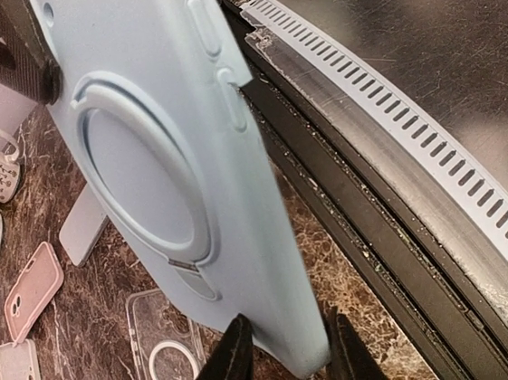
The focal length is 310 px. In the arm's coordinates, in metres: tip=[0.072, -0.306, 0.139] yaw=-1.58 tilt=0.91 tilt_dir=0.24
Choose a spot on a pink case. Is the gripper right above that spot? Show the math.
Pink case: pixel (41, 278)
Going straight down, the gripper lands at: (343, 314)
Error right in the picture ≈ -0.380 m
Error up in the picture ≈ 0.010 m
Picture right, in the arm's axes = (cos(yaw), sin(yaw)) = (cos(-1.58), sin(-1.58)) = (-0.009, -1.000)
Picture up, in the arm's axes = (-sin(yaw), cos(yaw)) = (1.000, -0.009)
Move = error right × picture right + error up × picture up = -0.380 × (-0.009, -1.000) + 0.010 × (1.000, -0.009) = (0.013, 0.380) m
Target = tip + move = (0.072, -0.306) + (0.013, 0.380) = (0.085, 0.074) m
Length of the move = √(0.013² + 0.380²) = 0.380 m
Lined up (within 0.02 m)? 0.380 ≥ 0.02, so no
